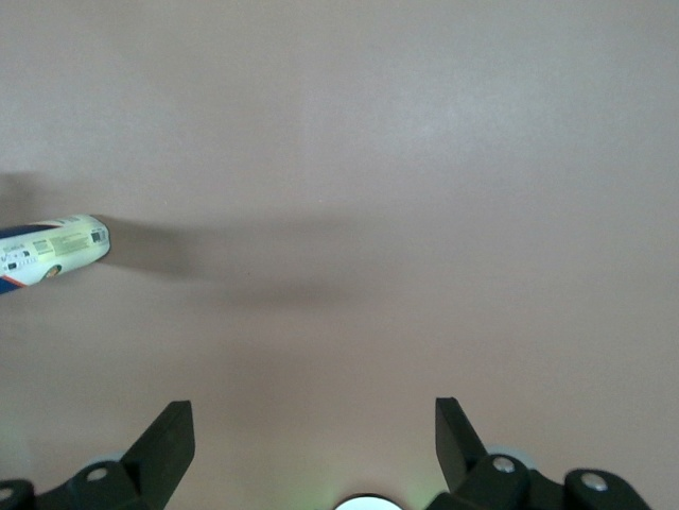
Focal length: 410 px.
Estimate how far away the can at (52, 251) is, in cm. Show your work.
Physical span ≈ 7.1 cm
Edges: (46, 221), (57, 275)
Apparent span = √((57 − 46)² + (275 − 221)²) = 55 px
Depth = focal length × physical span / apparent span = 410 × 7.1 / 55 = 52.9 cm
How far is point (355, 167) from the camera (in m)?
0.569
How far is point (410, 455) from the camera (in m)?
0.663
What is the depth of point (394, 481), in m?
0.676
